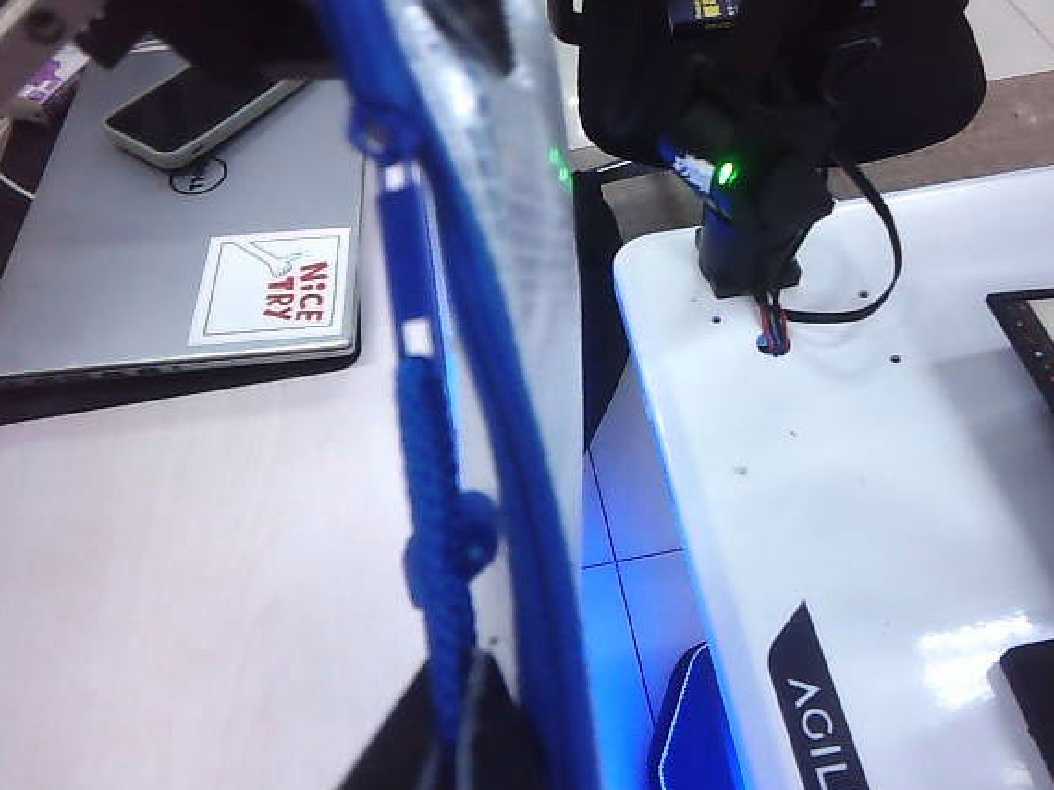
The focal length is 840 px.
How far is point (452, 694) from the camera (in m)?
0.074
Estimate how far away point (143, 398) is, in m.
0.487
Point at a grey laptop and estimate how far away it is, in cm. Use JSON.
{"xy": [220, 261], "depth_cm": 52.1}
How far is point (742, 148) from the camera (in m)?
0.419
